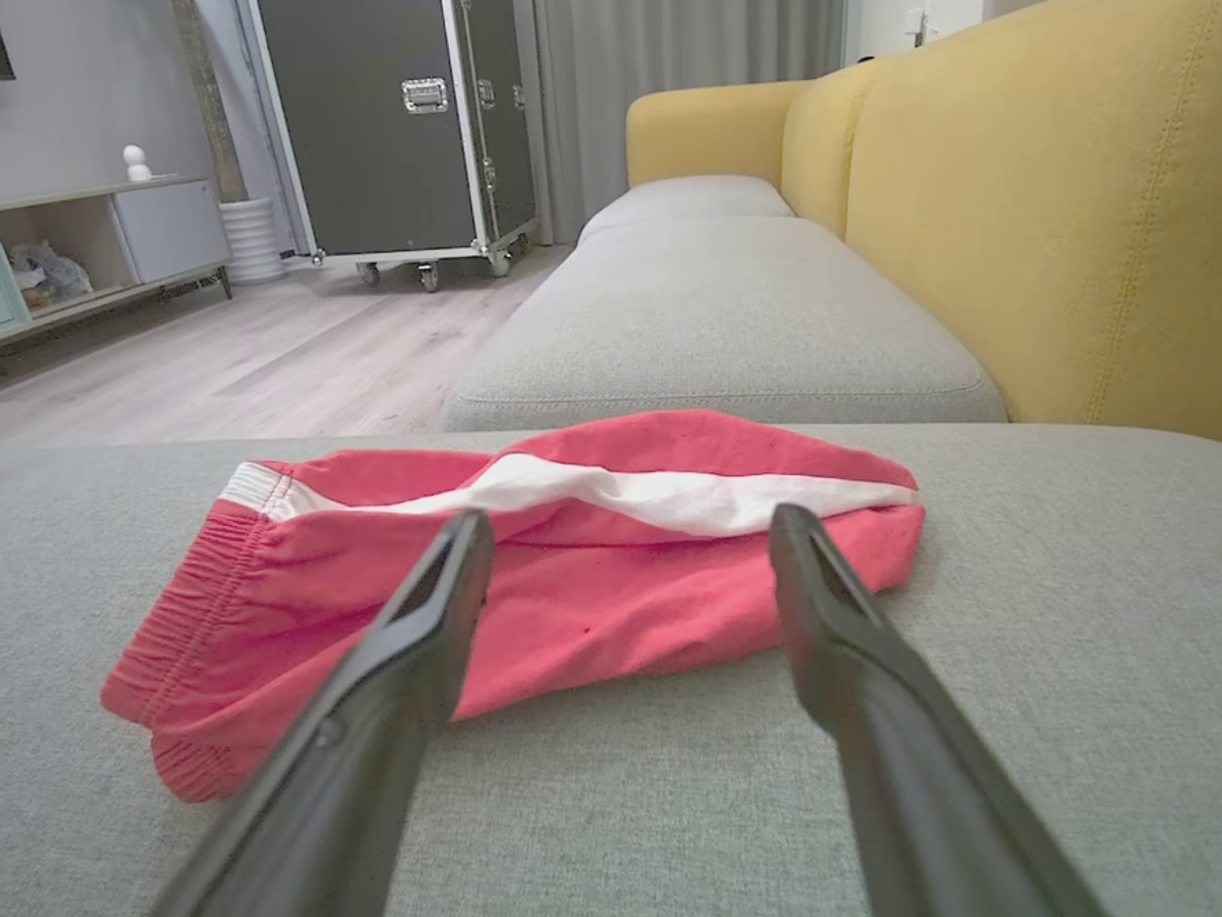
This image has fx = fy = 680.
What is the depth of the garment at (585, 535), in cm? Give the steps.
Actual size ~ 29.2 cm
Edges: (121, 660), (876, 457)
Apparent size = sqrt((876 - 121)**2 + (660 - 457)**2) = 782 px
Distance = focal length * actual size / apparent size = 680 * 29.2 / 782 = 25.4 cm
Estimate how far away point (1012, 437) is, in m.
0.439
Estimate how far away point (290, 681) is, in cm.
20.0
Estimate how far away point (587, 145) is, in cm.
345.1
